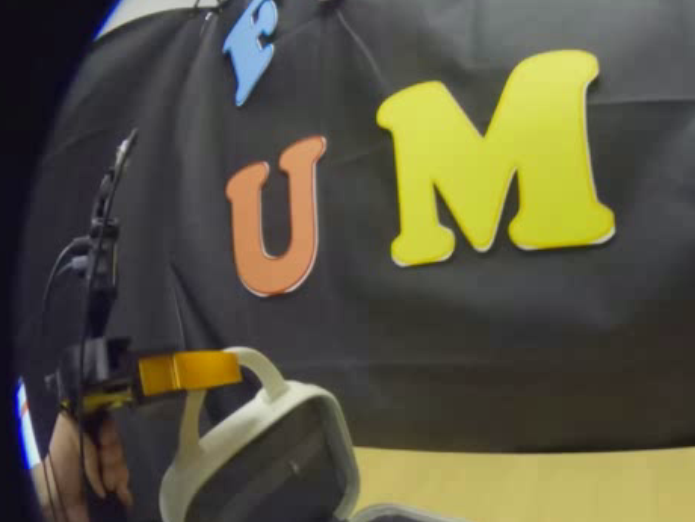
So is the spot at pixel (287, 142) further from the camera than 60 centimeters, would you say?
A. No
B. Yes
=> B
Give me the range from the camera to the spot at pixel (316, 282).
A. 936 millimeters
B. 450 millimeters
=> A
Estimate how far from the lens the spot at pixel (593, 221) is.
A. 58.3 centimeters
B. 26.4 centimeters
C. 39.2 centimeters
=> A
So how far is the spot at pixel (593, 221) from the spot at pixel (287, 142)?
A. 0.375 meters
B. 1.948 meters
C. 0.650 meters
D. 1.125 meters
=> C
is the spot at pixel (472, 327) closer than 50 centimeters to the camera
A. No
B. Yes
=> A
